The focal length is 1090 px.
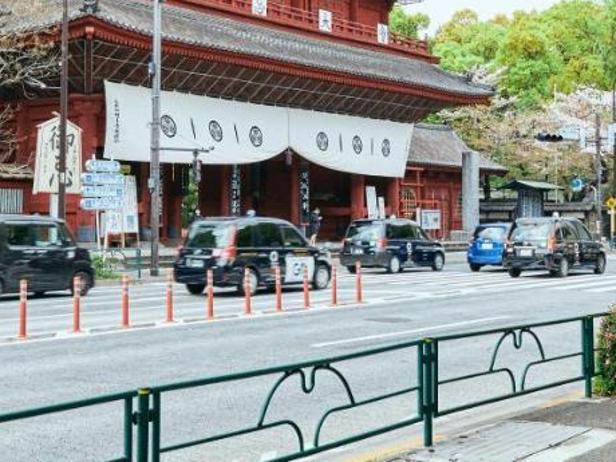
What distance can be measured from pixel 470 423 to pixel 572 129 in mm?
45524

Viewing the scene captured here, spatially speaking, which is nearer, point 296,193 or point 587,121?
point 296,193

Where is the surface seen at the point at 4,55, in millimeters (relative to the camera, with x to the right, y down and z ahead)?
(-8488, -4944, 30704)

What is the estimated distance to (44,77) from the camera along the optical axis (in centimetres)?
3247

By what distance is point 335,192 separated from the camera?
45905 mm

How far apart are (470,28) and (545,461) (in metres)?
54.2

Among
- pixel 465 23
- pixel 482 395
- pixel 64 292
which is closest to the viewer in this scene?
pixel 482 395

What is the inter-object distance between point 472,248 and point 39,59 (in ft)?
45.6

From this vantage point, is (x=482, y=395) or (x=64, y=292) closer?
(x=482, y=395)

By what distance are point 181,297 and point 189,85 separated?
12.3 m

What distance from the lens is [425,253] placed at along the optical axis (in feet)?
113

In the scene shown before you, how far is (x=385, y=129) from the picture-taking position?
43282 millimetres

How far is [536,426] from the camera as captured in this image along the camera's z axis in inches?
356

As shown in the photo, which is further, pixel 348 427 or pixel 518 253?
pixel 518 253

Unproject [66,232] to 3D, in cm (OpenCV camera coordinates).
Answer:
(-509, -1, 2342)

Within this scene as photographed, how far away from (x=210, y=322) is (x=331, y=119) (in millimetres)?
23025

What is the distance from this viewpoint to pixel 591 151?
2164 inches

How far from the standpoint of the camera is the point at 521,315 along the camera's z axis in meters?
19.5

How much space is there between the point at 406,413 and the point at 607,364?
198cm

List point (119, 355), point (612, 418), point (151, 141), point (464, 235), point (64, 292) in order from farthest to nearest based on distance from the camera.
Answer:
point (464, 235), point (151, 141), point (64, 292), point (119, 355), point (612, 418)

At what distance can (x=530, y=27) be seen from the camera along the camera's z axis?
55626 mm

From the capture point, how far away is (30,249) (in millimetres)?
22544

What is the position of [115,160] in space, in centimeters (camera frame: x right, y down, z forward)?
(-568, -214, 3264)
